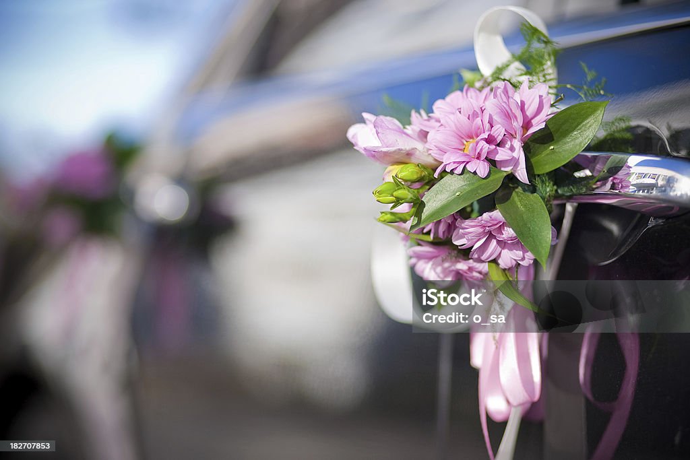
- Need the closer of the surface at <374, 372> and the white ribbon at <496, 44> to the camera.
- the white ribbon at <496, 44>
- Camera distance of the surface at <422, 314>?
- 544 mm
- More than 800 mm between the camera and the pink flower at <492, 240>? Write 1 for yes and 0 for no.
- 0
